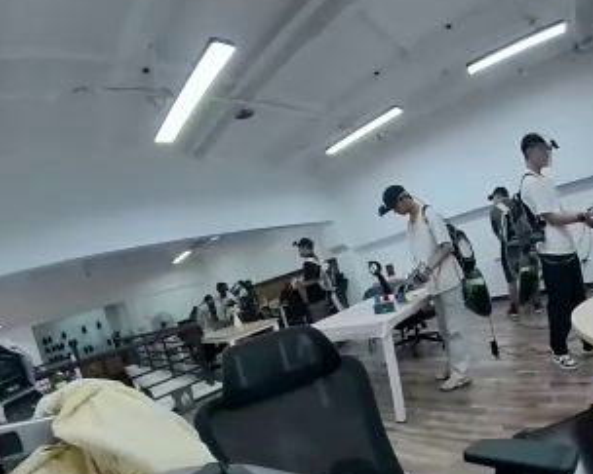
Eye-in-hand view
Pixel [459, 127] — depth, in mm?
5273 millimetres
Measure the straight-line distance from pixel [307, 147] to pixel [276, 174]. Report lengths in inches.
32.8 inches
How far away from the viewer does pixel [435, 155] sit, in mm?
5623 millimetres
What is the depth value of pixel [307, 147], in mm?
5971 millimetres
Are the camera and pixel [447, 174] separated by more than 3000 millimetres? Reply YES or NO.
YES
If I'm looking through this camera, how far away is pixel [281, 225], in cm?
593.3 centimetres
